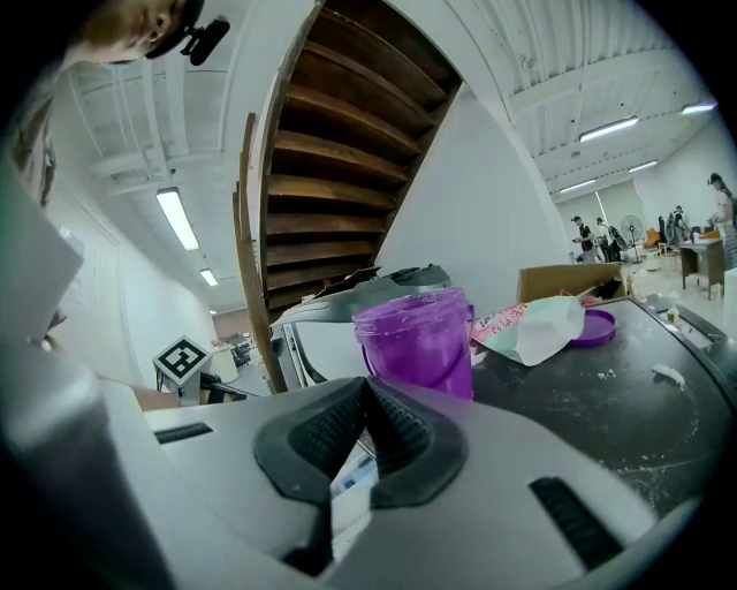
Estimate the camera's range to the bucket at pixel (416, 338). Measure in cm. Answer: 17.9 centimeters
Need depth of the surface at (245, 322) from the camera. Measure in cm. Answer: 425.7 centimeters
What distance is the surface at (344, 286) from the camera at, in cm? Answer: 71.0 centimeters
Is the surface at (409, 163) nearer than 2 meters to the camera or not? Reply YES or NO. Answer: YES
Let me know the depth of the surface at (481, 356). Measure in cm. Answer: 31.5 centimeters
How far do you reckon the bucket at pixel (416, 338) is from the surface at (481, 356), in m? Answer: 0.244 meters
